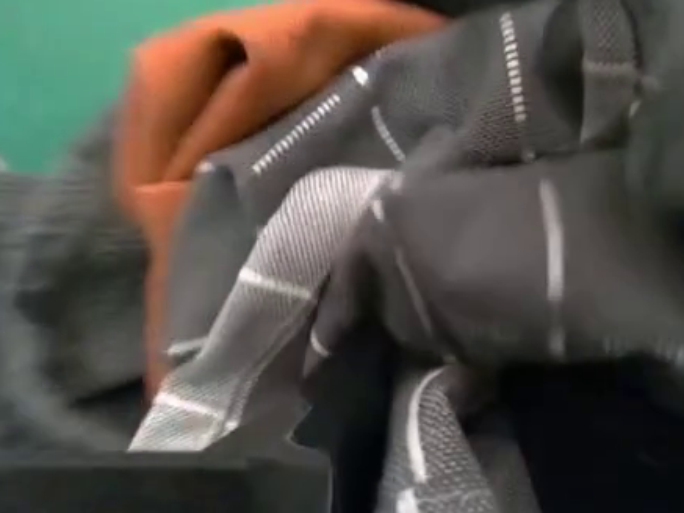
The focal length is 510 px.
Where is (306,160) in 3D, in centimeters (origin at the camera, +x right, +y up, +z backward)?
(-0.7, 1.9, -10.0)

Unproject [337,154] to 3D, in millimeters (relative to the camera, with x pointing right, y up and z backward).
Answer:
(-1, 20, -100)

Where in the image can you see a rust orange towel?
[229,69]

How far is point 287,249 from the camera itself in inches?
3.59

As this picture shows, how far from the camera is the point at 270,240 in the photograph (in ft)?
0.30

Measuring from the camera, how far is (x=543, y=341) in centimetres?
7.3

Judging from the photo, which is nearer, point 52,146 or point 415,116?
point 415,116

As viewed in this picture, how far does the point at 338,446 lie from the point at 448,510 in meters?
0.02

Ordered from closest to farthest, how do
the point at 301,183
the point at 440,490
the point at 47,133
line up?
the point at 440,490 → the point at 301,183 → the point at 47,133

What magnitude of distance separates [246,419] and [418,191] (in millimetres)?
50

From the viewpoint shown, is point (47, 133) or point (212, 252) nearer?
point (212, 252)

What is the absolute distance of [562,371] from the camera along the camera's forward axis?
0.246 ft

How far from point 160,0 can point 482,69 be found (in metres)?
0.17

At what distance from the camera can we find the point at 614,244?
72 millimetres

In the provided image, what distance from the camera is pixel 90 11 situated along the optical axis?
21.5cm

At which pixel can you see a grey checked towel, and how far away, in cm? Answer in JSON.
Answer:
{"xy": [424, 272], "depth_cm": 7.9}

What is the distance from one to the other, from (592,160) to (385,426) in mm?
53

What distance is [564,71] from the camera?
8.1 cm

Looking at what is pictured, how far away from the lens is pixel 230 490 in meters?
0.04
